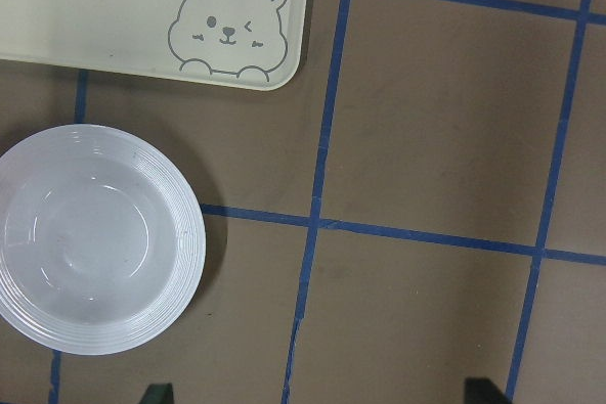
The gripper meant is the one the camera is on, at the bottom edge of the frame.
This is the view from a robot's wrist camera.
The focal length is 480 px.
The lateral move that lines the hand up with the plate at (88, 234) is 20.5 cm to the left.
For the fingertips to be even with the plate at (88, 234), the arm must advance 31.9 cm.
